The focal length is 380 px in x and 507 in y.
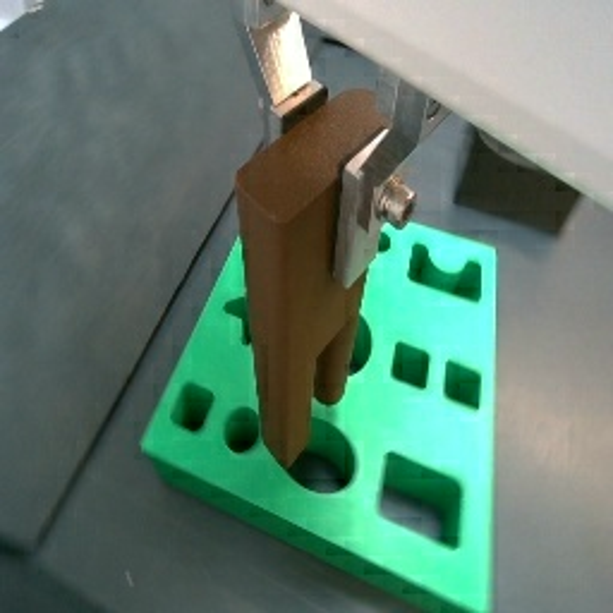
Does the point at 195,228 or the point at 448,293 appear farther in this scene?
the point at 195,228

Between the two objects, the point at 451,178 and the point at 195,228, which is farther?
the point at 451,178

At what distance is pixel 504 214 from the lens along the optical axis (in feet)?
1.418

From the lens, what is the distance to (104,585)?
263 millimetres

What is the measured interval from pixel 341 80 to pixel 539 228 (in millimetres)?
328

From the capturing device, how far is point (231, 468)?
25.1 cm

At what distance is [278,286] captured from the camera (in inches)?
4.80

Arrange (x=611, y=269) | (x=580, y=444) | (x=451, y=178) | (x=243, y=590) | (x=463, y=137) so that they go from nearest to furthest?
(x=243, y=590) < (x=580, y=444) < (x=611, y=269) < (x=451, y=178) < (x=463, y=137)

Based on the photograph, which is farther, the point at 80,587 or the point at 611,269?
the point at 611,269

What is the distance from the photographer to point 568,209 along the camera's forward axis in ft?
1.308

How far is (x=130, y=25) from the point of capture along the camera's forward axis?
1.235ft

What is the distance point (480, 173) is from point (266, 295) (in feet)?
1.223

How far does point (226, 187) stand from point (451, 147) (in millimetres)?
301

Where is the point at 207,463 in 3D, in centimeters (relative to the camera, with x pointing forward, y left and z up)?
(25.3, 6.2, -7.8)

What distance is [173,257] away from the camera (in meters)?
0.379

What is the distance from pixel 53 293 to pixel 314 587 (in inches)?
10.30

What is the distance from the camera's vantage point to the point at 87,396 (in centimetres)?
30.6

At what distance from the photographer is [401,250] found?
1.127 ft

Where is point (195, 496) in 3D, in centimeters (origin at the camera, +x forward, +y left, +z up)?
(28.9, 8.1, -10.9)

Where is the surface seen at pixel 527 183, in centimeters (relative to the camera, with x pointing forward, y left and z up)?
(40.0, -24.6, 10.2)

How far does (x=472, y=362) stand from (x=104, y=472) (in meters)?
0.299

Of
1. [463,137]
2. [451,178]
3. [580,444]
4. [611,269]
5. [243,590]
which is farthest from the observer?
[463,137]

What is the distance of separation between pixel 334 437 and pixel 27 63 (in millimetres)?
334
